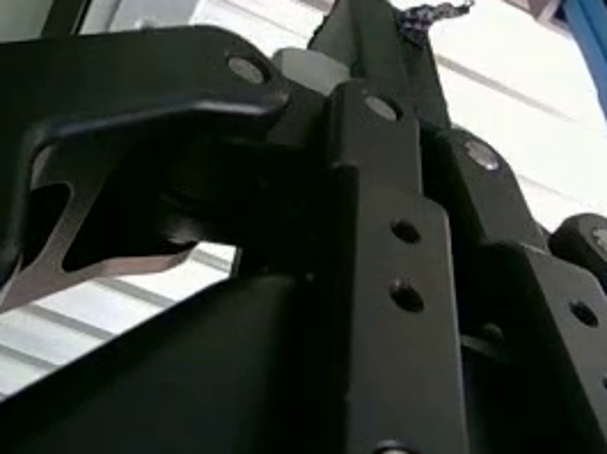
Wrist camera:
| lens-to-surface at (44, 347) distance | 517 mm |
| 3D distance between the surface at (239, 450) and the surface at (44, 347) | 469 mm |
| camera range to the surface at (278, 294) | 89 mm |
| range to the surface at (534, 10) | 341 mm |
